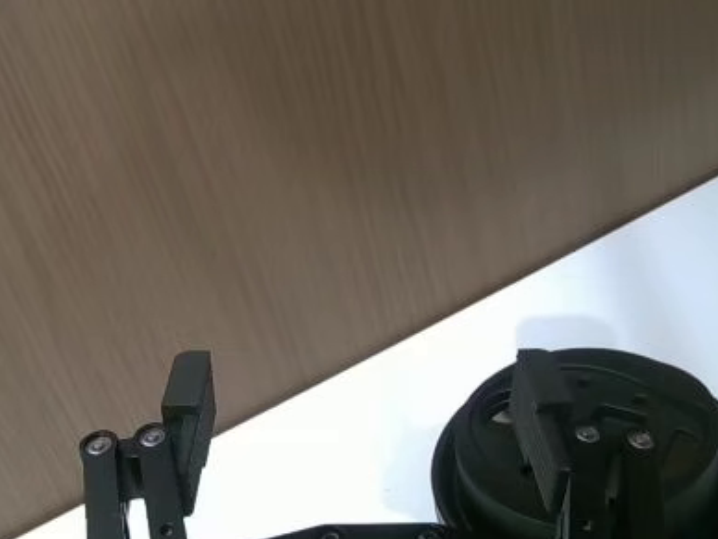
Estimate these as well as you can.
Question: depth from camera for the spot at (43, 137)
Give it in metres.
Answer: 0.32

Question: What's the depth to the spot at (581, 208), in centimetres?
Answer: 49

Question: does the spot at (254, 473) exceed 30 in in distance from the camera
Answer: Nope.

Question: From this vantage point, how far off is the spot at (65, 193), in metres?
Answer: 0.34

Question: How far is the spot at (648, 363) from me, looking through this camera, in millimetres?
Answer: 225

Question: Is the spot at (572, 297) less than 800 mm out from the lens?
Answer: Yep.

